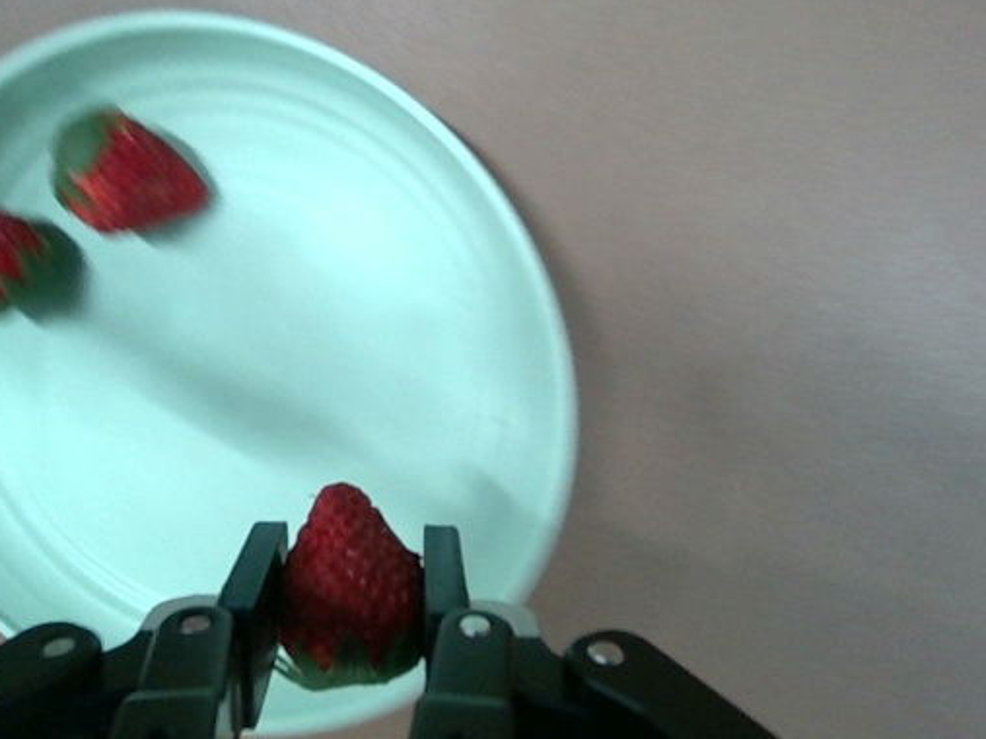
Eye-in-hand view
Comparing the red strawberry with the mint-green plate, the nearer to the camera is the red strawberry.
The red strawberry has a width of 1.1 inches.
